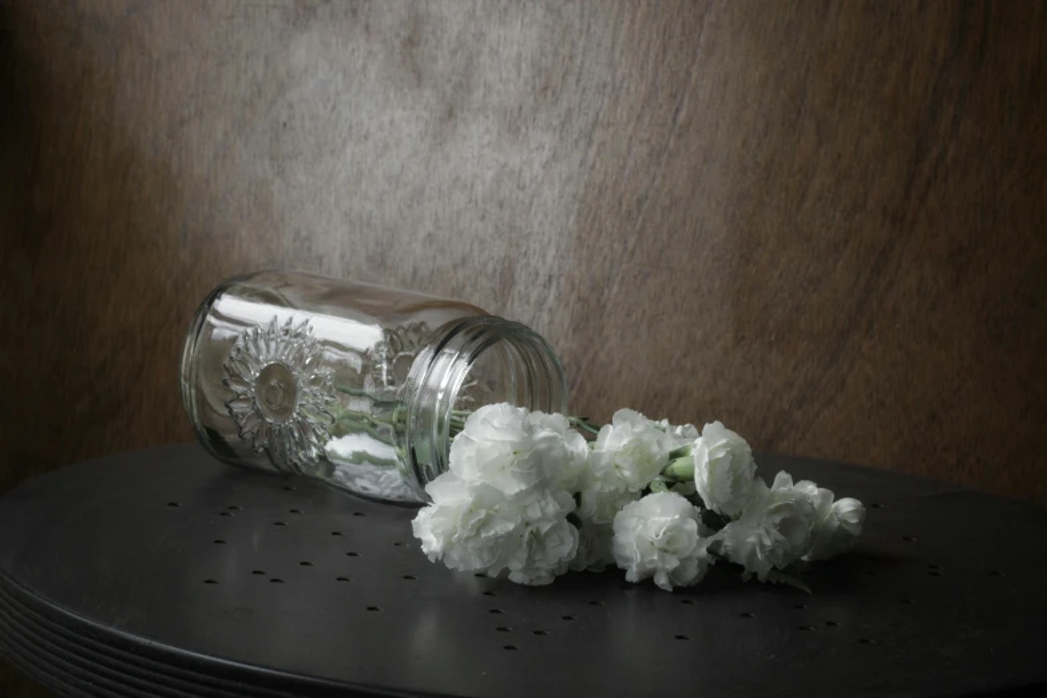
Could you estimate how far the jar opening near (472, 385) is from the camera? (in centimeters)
~86.0 cm
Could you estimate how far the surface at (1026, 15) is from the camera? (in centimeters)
~104.2 cm
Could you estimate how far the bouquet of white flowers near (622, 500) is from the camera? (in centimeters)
~75.1 cm
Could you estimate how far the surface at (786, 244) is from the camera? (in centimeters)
~111.4 cm
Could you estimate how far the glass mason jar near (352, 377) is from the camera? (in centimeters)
~82.8 cm
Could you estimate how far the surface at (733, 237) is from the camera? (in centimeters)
~112.8 cm
